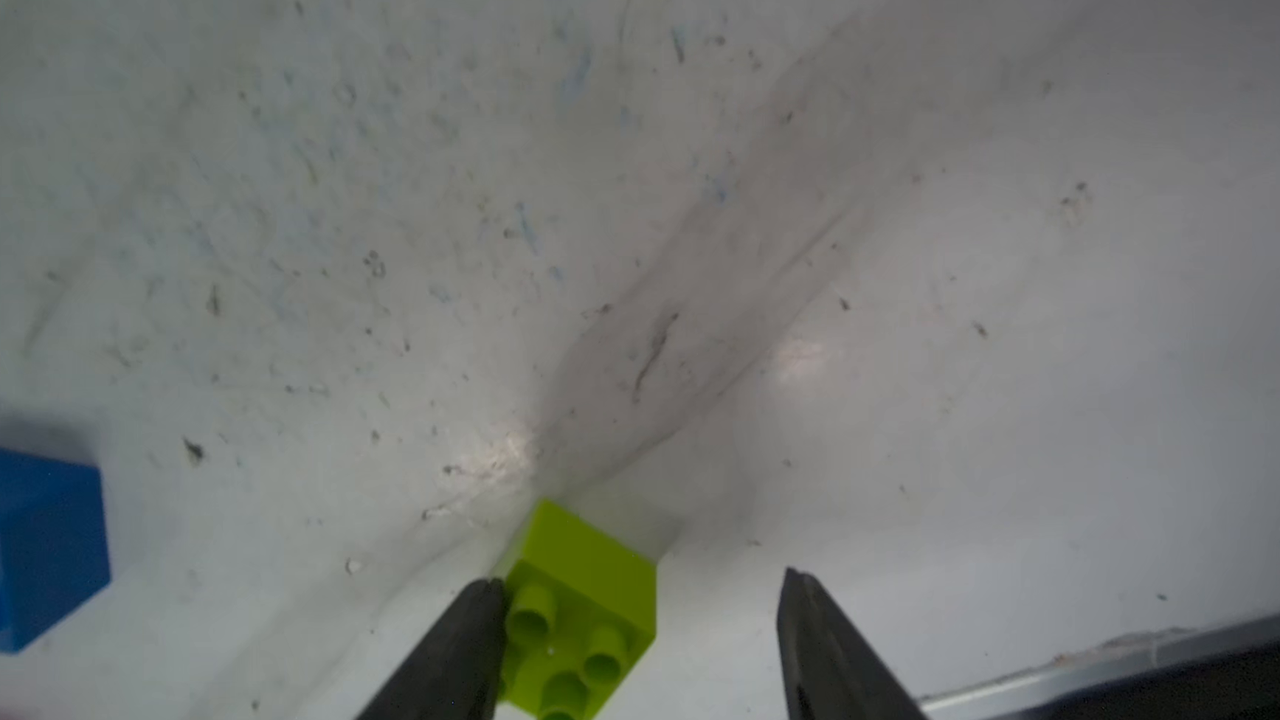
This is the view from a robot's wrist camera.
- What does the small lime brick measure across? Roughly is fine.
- I'd put it at 26 millimetres.
